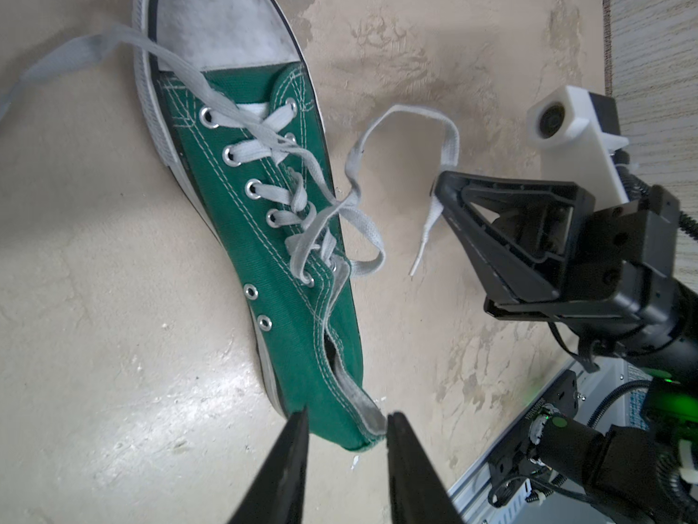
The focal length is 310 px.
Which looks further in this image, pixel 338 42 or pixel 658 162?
pixel 658 162

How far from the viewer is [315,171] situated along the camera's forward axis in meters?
0.169

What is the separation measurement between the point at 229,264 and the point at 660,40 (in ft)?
2.044

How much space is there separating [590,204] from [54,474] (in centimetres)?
31.3

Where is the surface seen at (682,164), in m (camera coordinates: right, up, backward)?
(0.478, 0.131, -0.445)

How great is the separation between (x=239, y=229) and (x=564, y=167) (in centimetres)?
21.0

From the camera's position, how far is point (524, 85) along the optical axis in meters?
0.336

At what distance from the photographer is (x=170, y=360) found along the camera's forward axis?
18.1 centimetres

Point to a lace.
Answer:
(450, 149)

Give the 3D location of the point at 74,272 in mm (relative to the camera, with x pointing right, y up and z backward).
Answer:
(-136, -5, -154)

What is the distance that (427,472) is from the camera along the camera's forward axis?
70 millimetres

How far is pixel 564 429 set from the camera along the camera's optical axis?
1.227ft

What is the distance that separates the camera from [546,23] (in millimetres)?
347

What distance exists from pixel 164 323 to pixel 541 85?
0.433m

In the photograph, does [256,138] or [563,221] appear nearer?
[256,138]

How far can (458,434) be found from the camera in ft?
1.102

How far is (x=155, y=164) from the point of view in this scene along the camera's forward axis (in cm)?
16.6
